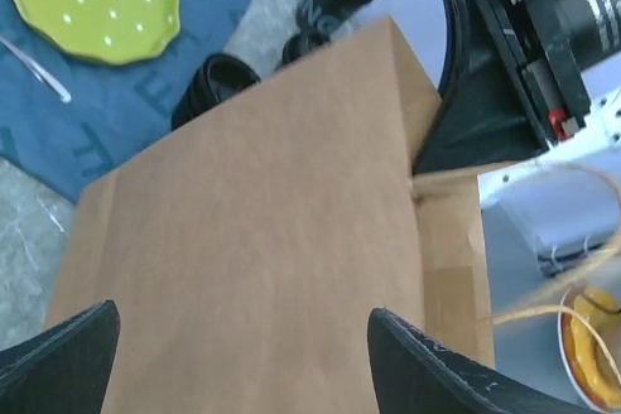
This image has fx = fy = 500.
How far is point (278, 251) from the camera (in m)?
0.26
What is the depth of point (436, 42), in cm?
77.9
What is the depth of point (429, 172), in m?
0.29
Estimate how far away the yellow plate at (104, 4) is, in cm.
57.1
